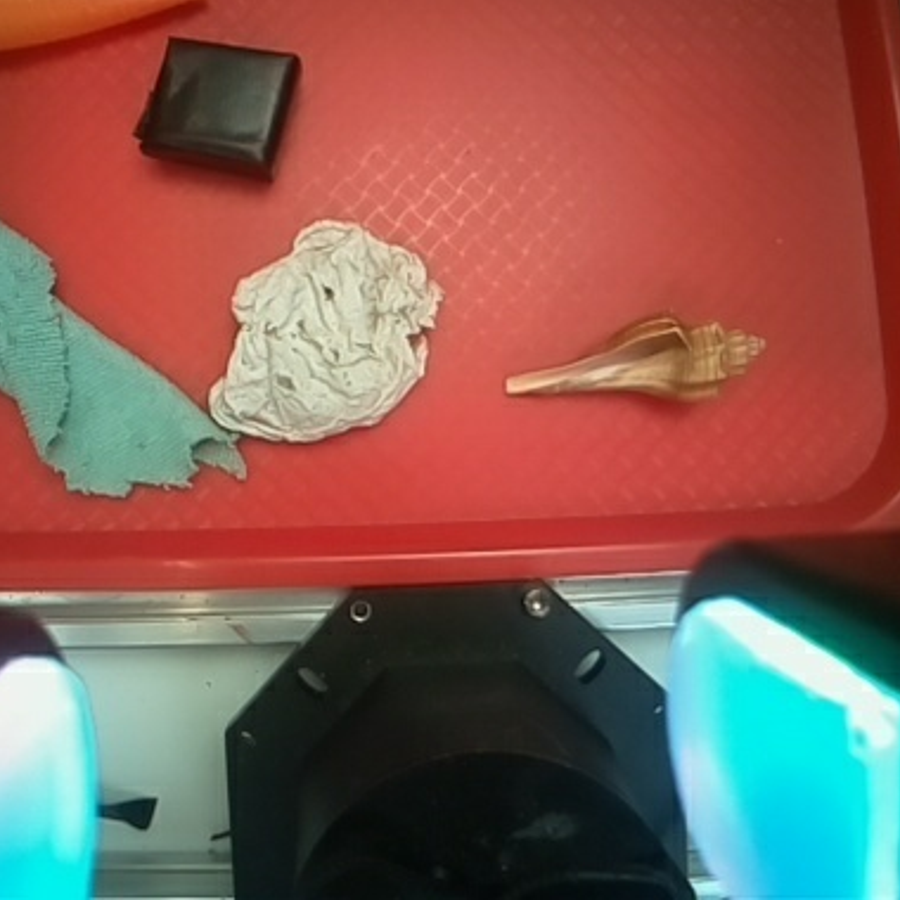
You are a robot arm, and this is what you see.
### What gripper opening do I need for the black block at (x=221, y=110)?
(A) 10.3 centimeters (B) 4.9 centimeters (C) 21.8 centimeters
B

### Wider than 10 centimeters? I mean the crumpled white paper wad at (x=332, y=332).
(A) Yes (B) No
B

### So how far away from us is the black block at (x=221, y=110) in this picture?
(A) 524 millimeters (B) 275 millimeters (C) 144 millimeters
B

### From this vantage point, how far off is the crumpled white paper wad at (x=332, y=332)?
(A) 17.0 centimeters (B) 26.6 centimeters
B

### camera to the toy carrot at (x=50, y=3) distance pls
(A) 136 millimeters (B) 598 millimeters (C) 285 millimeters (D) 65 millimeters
C

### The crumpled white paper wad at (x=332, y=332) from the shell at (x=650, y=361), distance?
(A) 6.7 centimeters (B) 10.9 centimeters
B

